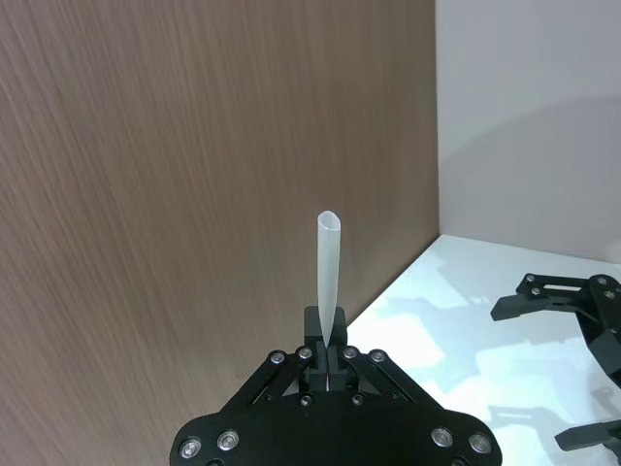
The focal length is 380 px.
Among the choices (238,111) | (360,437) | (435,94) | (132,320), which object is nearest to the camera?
(360,437)

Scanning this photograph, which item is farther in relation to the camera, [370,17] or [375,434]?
[370,17]

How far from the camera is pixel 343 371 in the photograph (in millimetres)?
158

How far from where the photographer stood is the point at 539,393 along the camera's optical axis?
408 mm

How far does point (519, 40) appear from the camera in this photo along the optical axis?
0.54 m

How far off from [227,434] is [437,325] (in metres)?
0.46

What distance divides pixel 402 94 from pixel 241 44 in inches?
11.88

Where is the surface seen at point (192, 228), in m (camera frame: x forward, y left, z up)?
(0.336, 0.103, 0.006)

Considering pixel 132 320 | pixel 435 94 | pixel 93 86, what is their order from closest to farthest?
pixel 93 86, pixel 132 320, pixel 435 94

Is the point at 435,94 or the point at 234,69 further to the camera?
the point at 435,94

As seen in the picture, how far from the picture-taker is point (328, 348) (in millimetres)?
161

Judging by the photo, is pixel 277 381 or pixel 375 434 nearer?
pixel 375 434

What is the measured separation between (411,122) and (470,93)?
0.12 m

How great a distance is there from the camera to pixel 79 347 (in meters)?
0.28

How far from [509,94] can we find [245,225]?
47.3 centimetres

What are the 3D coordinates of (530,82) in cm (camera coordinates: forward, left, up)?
(56.1, -32.7, 22.7)

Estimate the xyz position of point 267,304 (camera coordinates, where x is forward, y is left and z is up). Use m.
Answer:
(0.426, 0.047, -0.077)

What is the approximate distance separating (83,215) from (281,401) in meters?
0.21

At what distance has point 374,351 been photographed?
0.16 metres

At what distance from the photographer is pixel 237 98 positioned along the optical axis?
348mm

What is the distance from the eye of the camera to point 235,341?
0.40 m

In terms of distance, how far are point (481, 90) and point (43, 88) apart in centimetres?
59.3

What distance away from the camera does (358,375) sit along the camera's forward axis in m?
0.15
